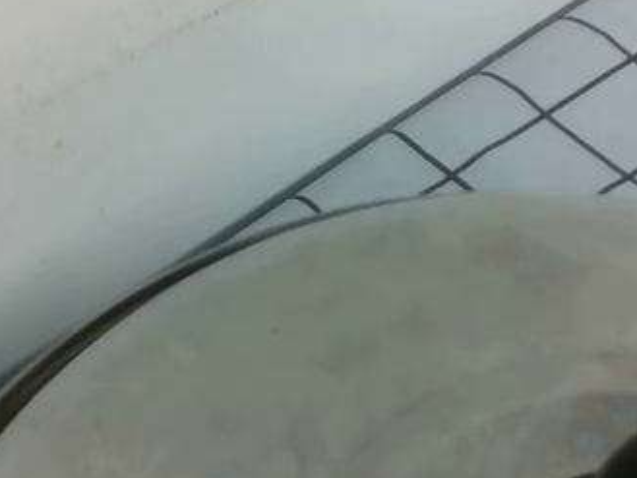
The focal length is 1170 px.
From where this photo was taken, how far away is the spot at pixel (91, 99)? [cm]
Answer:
34 centimeters
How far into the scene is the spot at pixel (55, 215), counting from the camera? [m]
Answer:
0.35 meters
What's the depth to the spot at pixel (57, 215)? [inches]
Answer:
14 inches
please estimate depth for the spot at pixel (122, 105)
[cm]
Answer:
35 centimeters
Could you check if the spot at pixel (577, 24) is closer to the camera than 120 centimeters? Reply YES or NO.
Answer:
YES
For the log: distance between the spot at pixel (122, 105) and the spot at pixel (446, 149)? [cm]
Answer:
16 centimeters
